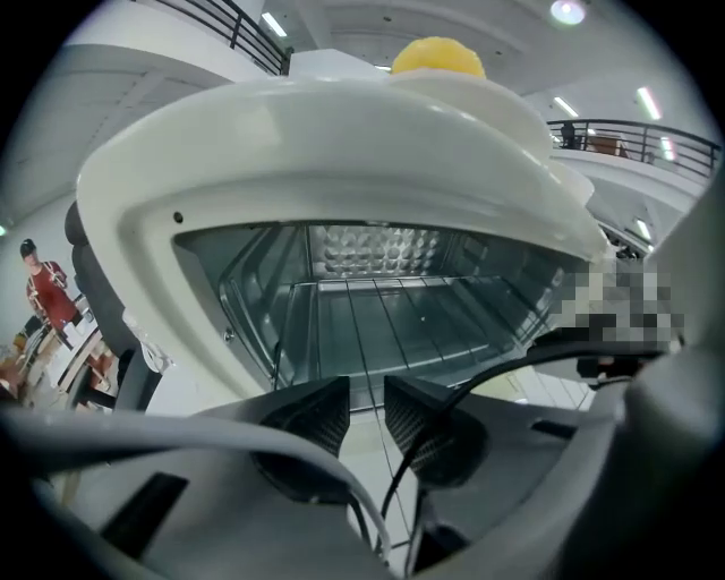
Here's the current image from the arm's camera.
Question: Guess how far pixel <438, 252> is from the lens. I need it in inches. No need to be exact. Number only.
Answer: 14

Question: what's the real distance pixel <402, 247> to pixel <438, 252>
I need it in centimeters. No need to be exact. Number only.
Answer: 9

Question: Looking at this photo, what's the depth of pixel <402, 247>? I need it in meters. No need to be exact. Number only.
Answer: 0.33

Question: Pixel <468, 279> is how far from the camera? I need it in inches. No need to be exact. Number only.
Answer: 12

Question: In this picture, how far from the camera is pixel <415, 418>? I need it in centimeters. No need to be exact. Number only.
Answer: 7

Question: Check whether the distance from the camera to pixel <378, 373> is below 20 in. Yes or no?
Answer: Yes

